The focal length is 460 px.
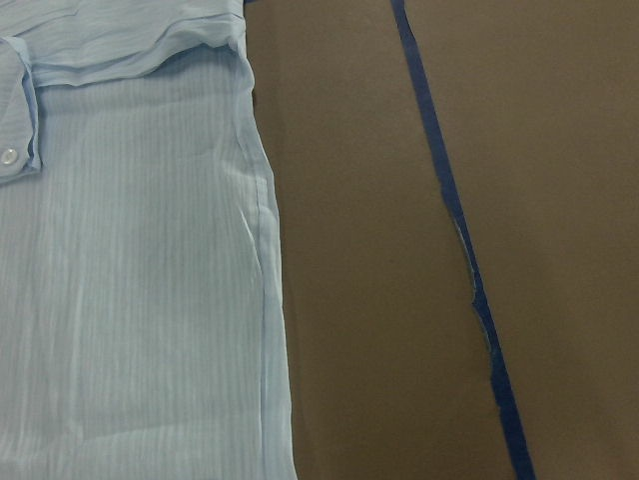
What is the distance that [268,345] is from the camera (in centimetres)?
26.6

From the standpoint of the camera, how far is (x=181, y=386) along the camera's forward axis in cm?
26.8

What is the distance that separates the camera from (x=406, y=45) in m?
0.32

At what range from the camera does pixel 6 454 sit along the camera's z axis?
0.27 m

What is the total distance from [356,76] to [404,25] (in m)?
0.05

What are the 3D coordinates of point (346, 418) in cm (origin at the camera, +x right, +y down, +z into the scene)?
(1.4, 9.8, 25.1)

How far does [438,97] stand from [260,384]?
0.688 ft

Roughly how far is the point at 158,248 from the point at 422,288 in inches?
6.56

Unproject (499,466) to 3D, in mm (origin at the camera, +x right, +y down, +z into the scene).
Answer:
(91, 116, 234)

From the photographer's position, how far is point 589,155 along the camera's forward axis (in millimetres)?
274

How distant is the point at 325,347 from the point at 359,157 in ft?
0.39

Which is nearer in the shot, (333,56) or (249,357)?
(249,357)

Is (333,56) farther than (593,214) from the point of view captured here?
Yes

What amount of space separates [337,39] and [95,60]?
0.18 m

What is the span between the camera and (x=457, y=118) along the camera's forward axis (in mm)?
293

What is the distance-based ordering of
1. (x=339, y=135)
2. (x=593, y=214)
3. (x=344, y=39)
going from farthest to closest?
1. (x=344, y=39)
2. (x=339, y=135)
3. (x=593, y=214)

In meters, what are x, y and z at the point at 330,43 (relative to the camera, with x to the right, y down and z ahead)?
(0.007, -0.137, 0.324)

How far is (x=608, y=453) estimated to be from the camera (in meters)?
0.23

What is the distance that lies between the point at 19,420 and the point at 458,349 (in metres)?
0.26

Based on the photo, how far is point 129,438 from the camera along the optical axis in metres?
0.26

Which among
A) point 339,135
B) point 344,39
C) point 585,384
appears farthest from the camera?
point 344,39

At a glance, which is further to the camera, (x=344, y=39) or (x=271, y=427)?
(x=344, y=39)

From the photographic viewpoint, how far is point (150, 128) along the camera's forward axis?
12.69 inches
